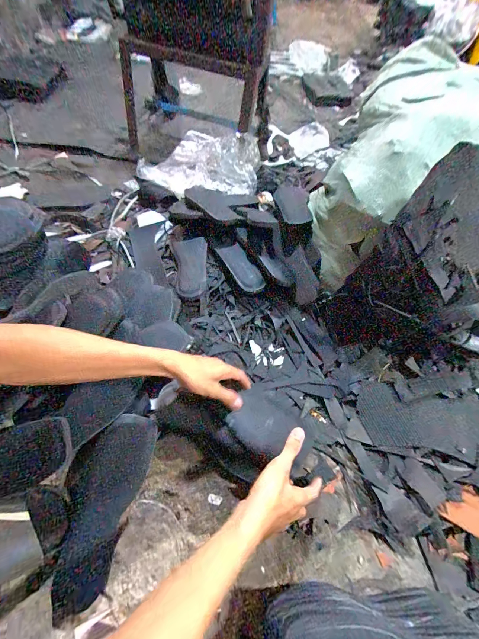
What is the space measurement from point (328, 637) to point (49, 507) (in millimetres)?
435

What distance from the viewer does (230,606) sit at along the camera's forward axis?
399mm

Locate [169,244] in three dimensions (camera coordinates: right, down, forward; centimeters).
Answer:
(-18.8, -20.0, 75.1)

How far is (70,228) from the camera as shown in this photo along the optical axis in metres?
0.822

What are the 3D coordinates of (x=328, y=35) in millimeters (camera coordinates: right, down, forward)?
(582, -1859, 1834)

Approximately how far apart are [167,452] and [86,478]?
0.130 meters

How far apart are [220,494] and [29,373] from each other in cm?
33.6

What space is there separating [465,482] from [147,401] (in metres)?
0.563

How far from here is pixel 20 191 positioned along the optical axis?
90.8cm

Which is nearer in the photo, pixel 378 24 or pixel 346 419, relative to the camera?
pixel 346 419

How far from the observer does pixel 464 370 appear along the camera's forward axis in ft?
1.789

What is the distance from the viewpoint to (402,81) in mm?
654

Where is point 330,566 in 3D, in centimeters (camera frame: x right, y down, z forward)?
(13.6, 37.0, 42.0)

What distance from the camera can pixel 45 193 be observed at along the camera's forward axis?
36.49 inches

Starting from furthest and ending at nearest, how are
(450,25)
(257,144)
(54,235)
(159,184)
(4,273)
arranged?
1. (450,25)
2. (257,144)
3. (159,184)
4. (54,235)
5. (4,273)

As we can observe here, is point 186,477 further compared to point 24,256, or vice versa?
point 24,256

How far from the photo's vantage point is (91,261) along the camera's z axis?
0.764m

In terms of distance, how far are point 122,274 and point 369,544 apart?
28.42 inches

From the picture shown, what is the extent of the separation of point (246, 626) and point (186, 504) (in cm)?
16.9

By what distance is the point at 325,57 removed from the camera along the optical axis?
1501 mm

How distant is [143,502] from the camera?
1.492 ft

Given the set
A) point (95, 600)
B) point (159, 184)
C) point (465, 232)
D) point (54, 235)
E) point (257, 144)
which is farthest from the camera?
point (257, 144)
